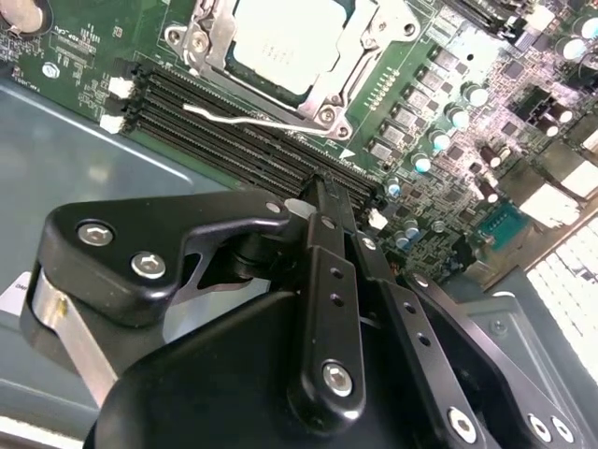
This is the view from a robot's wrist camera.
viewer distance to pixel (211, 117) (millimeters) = 195
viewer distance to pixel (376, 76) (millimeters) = 181
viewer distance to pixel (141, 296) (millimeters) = 68
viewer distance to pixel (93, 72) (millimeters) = 189
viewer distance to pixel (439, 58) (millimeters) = 168
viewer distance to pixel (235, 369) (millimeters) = 66
